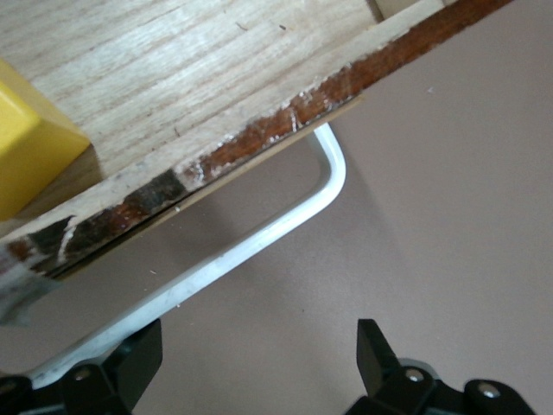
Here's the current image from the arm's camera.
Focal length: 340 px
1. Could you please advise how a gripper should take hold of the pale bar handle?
Please close the fingers around the long straight section of the bar and pull gently.
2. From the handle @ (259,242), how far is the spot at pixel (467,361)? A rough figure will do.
Looks like 30 cm.
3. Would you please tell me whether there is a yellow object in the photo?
Yes, there is a yellow object at the left edge of the photo.
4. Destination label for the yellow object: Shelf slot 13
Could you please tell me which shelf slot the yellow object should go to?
Shelf slot 13
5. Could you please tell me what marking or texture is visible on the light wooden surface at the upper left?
Wood grain lines
